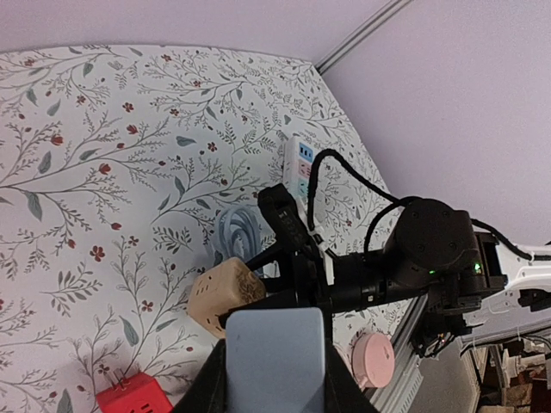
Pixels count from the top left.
Prompt: Distance to the point at (390, 192) exceeds distance to the point at (271, 200) by how much? Report lengths in millimeters.
Response: 617

Prompt: For the log: distance between the point at (442, 157) and the point at (390, 192)? Report lengths in millimeters.
Response: 194

Prompt: How far apart are the point at (307, 330) and the point at (156, 124) in real space, point to point? Report lengths in millimeters.
Response: 392

Prompt: which is nearer, the point at (69, 220) or the point at (442, 157)
Response: point at (69, 220)

Prompt: I need to know which is nearer the camera, the point at (473, 380) or the point at (156, 124).
Response: point at (156, 124)

Prompt: What's the distance to the point at (307, 330) from the camera position? Report lengths in millimeters.
Response: 74

Prompt: Give the 3D distance separating the point at (473, 380) and the point at (69, 220). Report lengths in millimeters.
Response: 1203

